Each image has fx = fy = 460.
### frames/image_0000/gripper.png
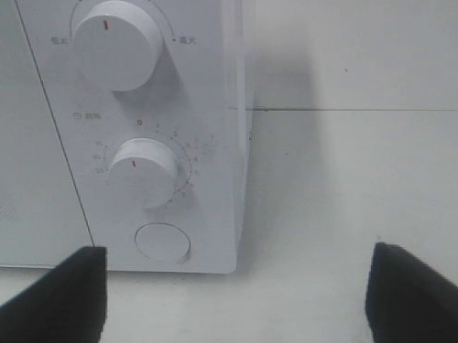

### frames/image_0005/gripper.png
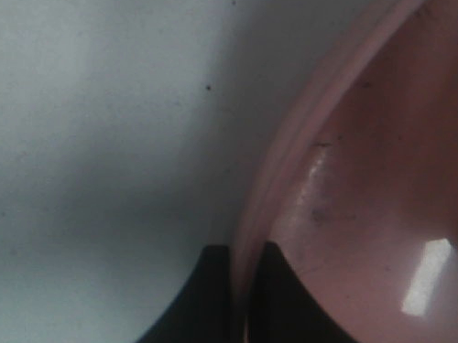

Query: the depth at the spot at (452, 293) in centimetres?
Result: ~14.2 cm
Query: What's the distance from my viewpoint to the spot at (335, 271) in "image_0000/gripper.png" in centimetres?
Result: ~32.7 cm
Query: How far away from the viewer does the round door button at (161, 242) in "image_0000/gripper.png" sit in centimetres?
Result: ~29.4 cm
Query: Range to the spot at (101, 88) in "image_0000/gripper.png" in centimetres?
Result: ~23.0 cm
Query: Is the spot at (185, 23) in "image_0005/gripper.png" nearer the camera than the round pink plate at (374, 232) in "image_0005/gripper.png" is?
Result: yep
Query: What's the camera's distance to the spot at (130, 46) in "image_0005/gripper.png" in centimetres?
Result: ~10.6 cm
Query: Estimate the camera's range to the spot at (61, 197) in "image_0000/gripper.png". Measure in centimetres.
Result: ~27.9 cm
